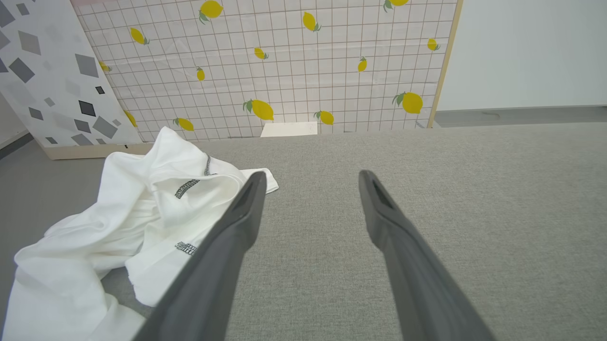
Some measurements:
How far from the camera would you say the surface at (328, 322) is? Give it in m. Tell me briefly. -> In this image, the depth of the surface at (328, 322) is roughly 0.201 metres.
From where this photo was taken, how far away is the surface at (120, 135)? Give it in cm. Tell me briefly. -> Seen from the camera, the surface at (120, 135) lies at a depth of 103.5 centimetres.
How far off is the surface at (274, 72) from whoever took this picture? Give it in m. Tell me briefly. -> Along the camera's viewing axis, the surface at (274, 72) is 0.851 metres out.
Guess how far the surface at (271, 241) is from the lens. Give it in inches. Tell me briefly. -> Looking through the camera, the surface at (271, 241) is about 10.4 inches away.
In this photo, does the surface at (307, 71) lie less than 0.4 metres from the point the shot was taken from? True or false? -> false
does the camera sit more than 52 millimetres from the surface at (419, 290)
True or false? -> true
